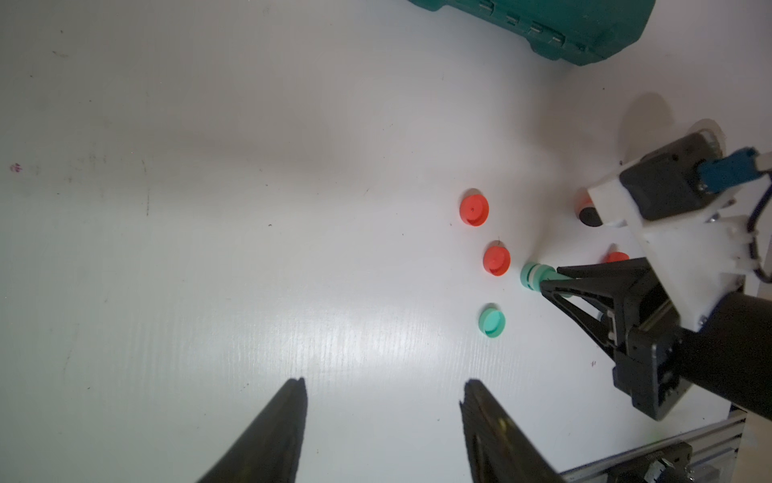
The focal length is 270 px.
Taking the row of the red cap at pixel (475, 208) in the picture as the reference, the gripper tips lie below it.
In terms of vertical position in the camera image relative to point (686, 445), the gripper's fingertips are further up.
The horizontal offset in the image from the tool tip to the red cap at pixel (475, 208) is 0.08 m right.
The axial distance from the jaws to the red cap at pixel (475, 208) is 0.17 m.
